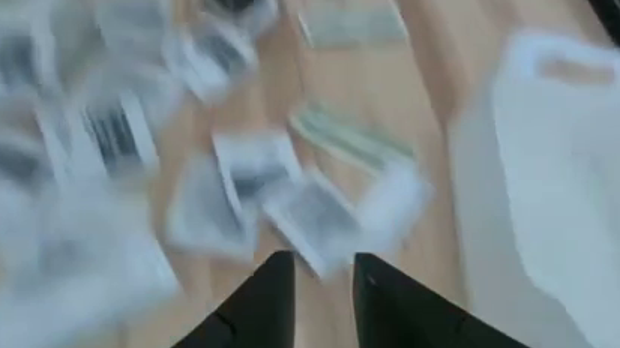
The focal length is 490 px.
What distance separates the spot at 80,275 from the spot at 391,75, in centimetres? Digits only. 24.2
how far behind the spot at 60,336, depth-wise, is the spot at 391,75, in centimetres? Digits only. 14.2
What's the range from the camera to the spot at 299,62, in centimetres? Digits only. 33.9
hey which is further back, the spot at 566,18 or the spot at 80,275 spot at 566,18
distance from camera to the spot at 584,20, in centimetres? Digits only. 46.7
